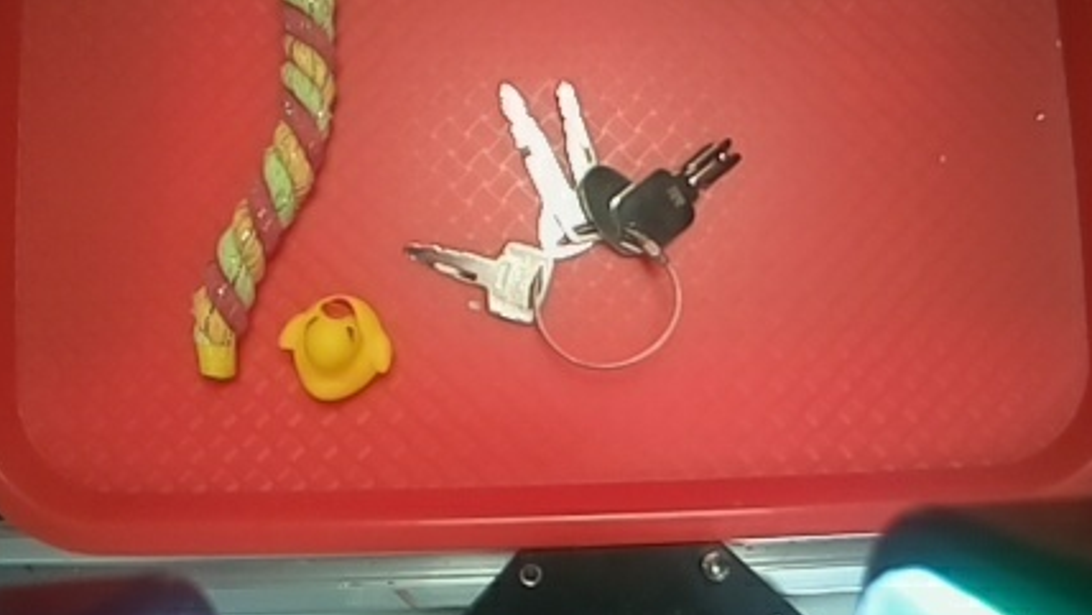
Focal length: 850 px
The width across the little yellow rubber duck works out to 1.3 inches.
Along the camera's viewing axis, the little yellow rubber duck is 11.1 inches out.
